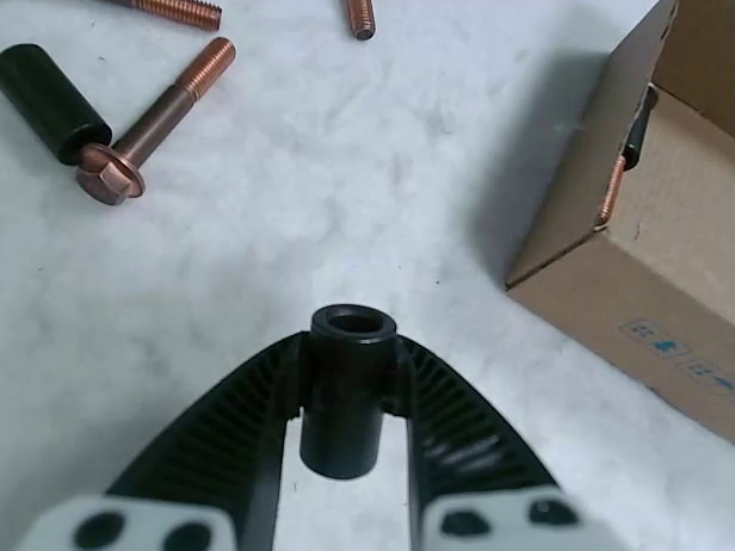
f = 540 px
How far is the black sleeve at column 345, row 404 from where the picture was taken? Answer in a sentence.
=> The z-distance from the camera to the black sleeve at column 345, row 404 is 12.1 cm.
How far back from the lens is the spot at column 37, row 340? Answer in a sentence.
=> The distance between the camera and the spot at column 37, row 340 comes out to 14.8 cm.
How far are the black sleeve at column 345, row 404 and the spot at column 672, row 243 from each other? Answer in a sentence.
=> distance from the black sleeve at column 345, row 404 to the spot at column 672, row 243 is roughly 16.6 cm
